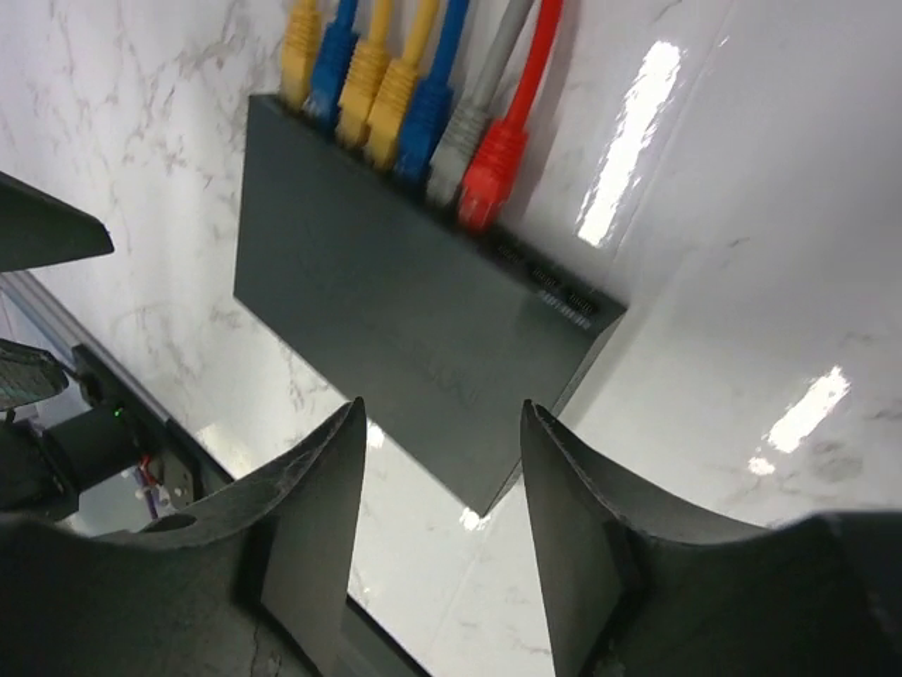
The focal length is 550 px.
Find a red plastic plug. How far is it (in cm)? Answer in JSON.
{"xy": [489, 177], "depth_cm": 16.6}
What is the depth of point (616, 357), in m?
0.182
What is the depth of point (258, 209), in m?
0.228
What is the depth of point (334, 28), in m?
0.185
